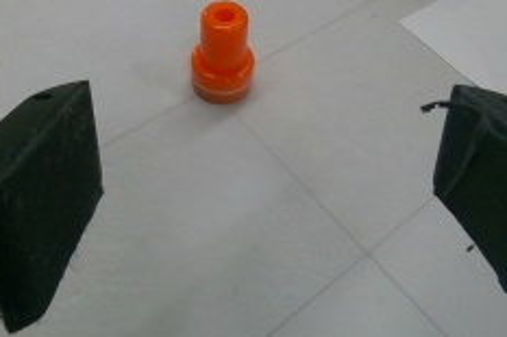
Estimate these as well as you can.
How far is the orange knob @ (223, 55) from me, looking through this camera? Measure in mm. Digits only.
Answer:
179
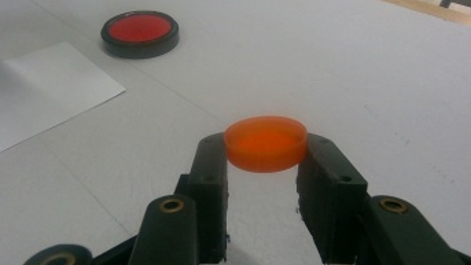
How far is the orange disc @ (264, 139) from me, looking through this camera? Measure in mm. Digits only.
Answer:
104
